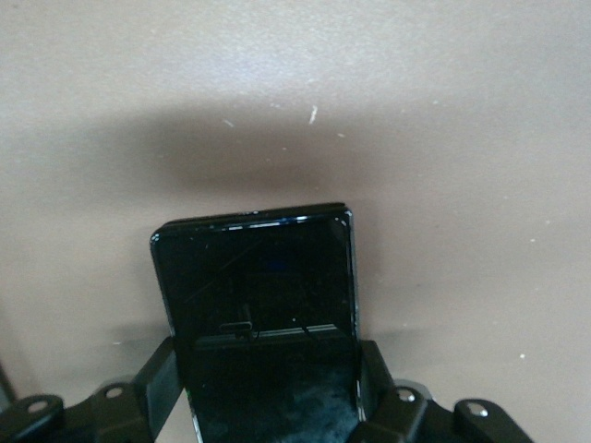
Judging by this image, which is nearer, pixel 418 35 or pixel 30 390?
pixel 418 35

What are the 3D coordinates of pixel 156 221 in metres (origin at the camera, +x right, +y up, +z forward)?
(-0.051, 0.001, 0.129)

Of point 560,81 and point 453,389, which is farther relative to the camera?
point 453,389

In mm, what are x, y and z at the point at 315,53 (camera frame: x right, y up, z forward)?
(6, 54, 114)

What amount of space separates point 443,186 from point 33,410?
0.15 metres

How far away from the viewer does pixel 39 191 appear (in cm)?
12.4

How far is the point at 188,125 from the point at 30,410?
96 millimetres

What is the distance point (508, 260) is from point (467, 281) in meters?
0.02

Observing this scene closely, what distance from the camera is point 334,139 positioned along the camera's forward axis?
12.3 cm

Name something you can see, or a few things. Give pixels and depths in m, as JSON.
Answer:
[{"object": "phone", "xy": [259, 295], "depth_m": 0.128}]

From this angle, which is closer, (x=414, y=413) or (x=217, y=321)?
(x=414, y=413)

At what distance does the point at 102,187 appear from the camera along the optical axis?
12.4 cm

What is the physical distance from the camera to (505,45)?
11.5 centimetres

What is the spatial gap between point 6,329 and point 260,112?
5.19 inches

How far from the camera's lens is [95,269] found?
0.440ft

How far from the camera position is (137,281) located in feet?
0.45

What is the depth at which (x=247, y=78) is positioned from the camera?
115mm

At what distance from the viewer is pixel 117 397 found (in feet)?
0.35
